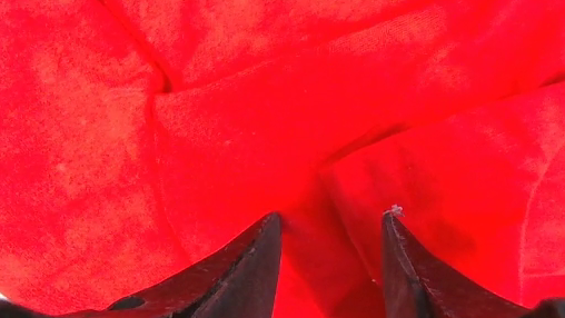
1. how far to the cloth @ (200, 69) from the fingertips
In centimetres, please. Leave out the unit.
6.4
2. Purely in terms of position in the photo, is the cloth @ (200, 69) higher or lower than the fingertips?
higher
